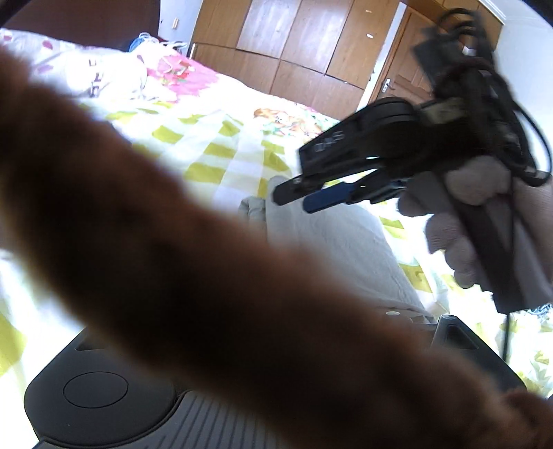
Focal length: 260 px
Input: The surface at (234, 71) or the surface at (187, 47): which one is farther away from the camera?
Output: surface at (234, 71)
Input: Let me know whether the surface at (120, 127) is farther from the camera than 2.5 feet. True or false?
Output: false
Input: delta depth the surface at (277, 79) vs the surface at (185, 121)? [feet] A rough figure will do.
Output: 5
Input: what is distance between the surface at (187, 47) and the surface at (120, 127)
[feet] A rough figure will do.
Output: 5
Input: how far away is the surface at (268, 101) from the camera in this shot
[feet] A rough figure will do.
Output: 3
Input: Work out how far the surface at (305, 48) is from the surface at (234, 71). [feet] A rough figure will do.
Output: 2
